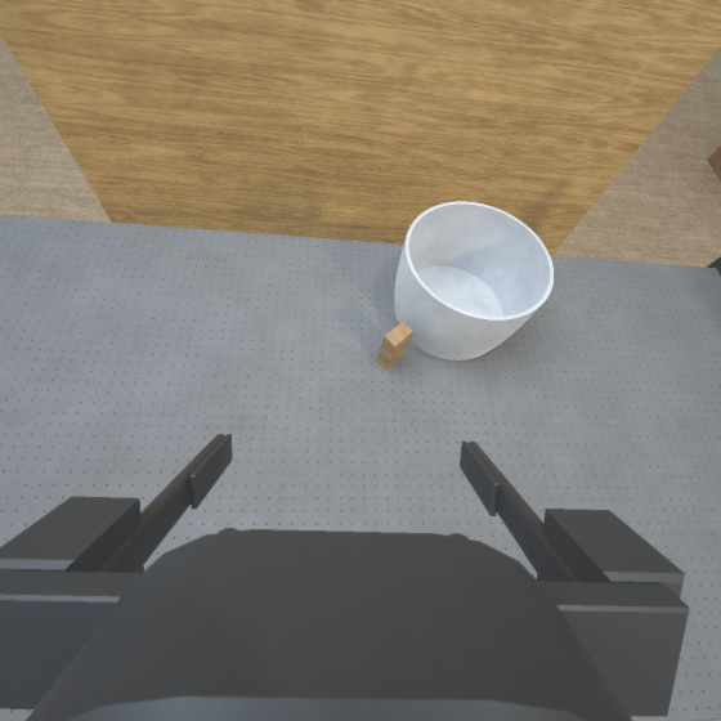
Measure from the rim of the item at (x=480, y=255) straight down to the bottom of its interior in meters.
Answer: 0.095 meters.
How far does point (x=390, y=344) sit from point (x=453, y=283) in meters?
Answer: 0.164 meters.
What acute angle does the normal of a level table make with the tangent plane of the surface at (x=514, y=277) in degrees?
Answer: 5 deg.
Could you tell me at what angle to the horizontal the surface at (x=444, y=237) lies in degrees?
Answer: 86 deg.
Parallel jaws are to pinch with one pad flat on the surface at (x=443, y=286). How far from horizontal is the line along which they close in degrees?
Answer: 90 deg.
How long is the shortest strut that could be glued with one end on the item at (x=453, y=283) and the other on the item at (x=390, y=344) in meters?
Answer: 0.016 meters.
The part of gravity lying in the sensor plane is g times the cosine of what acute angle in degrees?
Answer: 62 deg.
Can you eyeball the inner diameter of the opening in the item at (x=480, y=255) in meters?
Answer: 0.150 meters.
